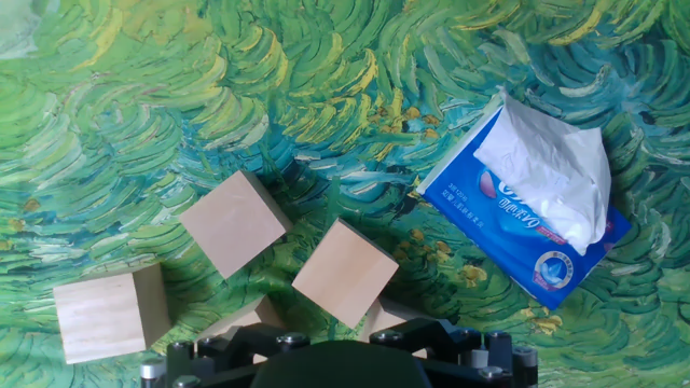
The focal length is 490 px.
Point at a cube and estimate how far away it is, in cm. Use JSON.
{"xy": [235, 221], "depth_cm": 36.6}
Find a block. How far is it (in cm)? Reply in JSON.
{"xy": [348, 269], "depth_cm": 36.9}
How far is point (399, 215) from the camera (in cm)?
42.4
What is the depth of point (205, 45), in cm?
42.3
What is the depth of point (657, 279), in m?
0.43
